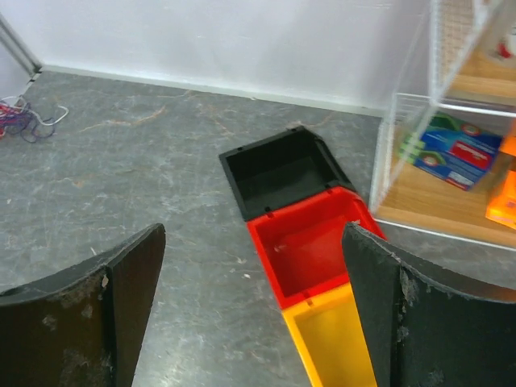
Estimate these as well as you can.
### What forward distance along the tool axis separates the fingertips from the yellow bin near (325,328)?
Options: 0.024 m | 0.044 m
0.044 m

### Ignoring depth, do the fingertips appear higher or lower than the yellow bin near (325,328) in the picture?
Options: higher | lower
higher

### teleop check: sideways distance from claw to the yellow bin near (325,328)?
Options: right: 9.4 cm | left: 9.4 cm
right: 9.4 cm

